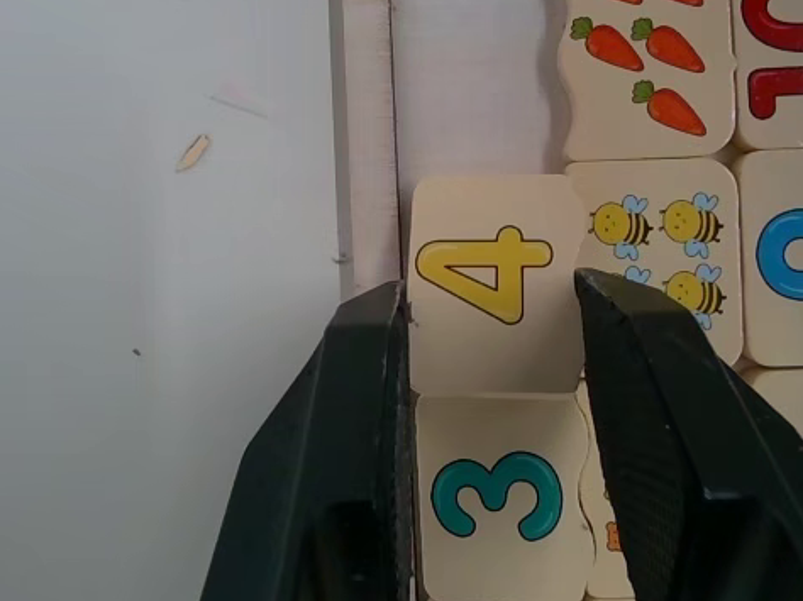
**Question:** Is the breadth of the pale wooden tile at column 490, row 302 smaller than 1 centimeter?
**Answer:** nope

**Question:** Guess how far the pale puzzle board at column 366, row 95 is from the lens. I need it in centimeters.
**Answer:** 11.7

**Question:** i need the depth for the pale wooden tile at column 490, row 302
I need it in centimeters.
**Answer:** 10.0

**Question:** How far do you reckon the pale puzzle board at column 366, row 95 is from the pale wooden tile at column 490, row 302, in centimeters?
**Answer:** 4.3

